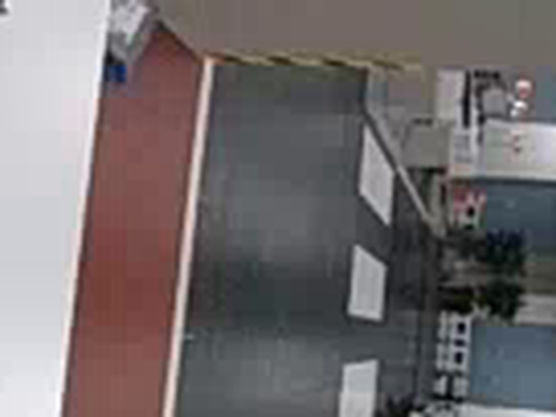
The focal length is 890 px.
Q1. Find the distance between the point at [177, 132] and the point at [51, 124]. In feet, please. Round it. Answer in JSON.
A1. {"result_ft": 8}

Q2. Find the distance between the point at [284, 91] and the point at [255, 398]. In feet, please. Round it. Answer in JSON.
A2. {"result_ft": 5}

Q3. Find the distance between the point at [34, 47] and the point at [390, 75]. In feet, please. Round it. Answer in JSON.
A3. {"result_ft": 22}

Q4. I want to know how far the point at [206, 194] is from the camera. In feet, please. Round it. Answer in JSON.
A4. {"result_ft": 11}

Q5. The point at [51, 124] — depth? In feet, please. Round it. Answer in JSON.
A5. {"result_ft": 2}

